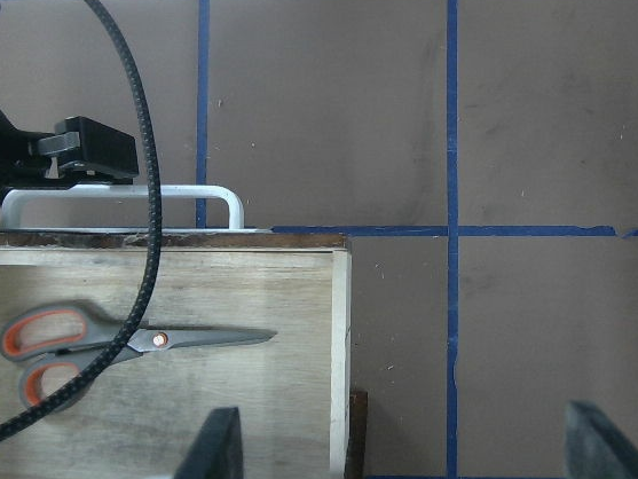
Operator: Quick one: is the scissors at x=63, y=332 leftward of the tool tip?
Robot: Yes
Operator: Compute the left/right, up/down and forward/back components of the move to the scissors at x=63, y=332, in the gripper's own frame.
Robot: 0.232 m to the left, then 0.045 m down, then 0.224 m forward
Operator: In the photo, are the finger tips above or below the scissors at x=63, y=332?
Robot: Below
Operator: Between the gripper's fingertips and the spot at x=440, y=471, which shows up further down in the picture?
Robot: The spot at x=440, y=471
